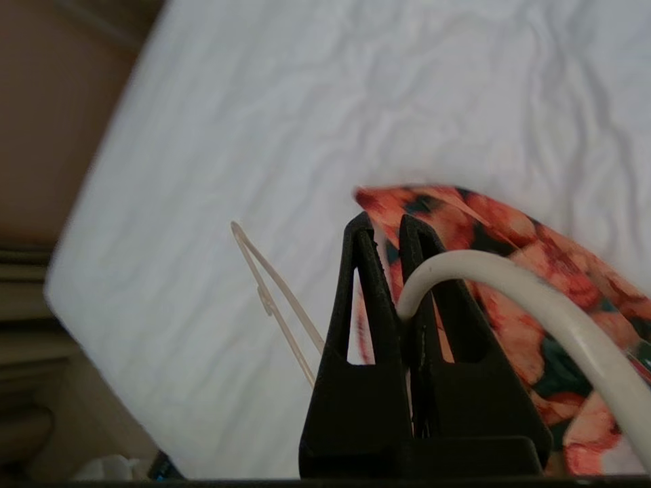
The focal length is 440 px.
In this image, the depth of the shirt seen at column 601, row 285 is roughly 34 cm.
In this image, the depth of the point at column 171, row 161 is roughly 64 cm.
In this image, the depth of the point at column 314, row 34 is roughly 55 cm.
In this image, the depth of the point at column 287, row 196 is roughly 54 cm.
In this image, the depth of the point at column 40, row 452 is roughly 221 cm.
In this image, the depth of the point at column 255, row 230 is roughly 55 cm.
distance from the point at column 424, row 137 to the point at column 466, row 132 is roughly 4 cm
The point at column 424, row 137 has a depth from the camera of 46 cm.
